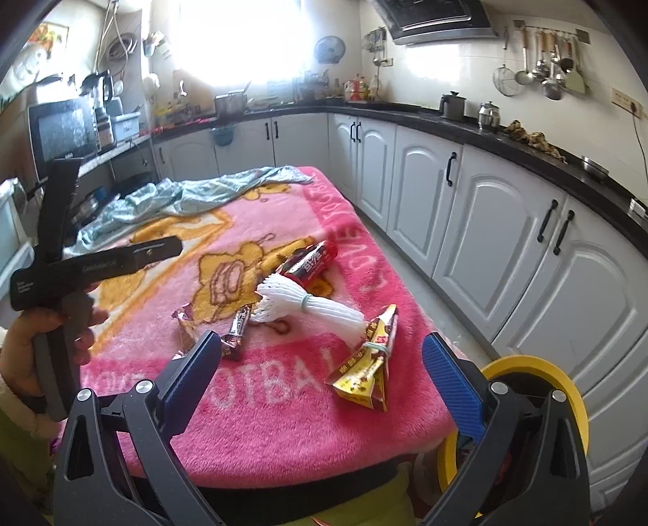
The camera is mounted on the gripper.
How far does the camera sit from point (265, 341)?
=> 27.1 cm
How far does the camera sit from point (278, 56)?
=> 154.5 cm
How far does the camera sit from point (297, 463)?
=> 16.4 cm
